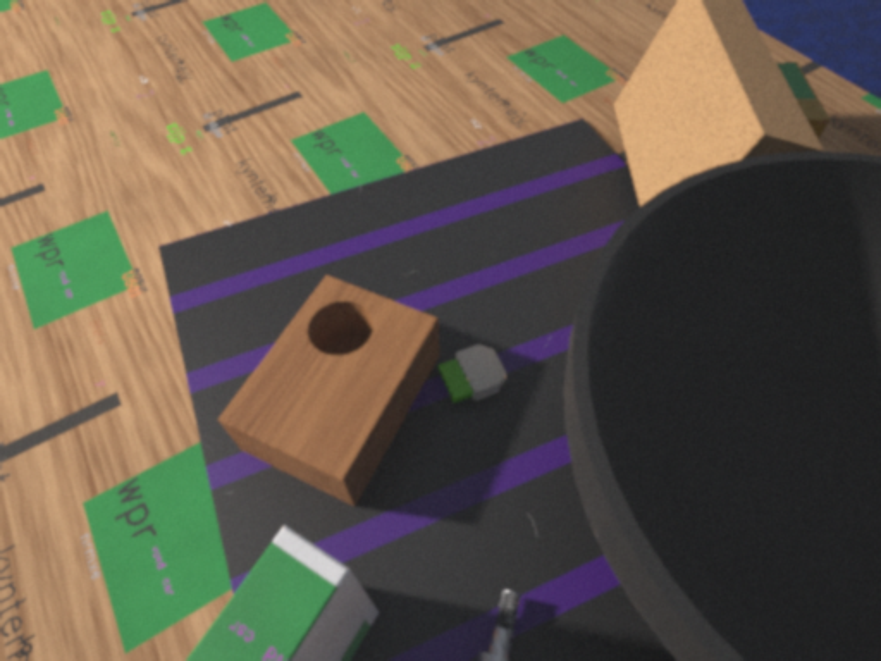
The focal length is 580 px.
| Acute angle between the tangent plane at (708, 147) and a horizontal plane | 73° |
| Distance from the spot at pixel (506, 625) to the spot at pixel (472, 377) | 10.9cm |
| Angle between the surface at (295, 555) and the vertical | 90° |
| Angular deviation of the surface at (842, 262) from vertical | 27° |
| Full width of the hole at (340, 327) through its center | 3.1cm |
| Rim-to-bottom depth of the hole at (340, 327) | 3.1cm |
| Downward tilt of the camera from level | 56° |
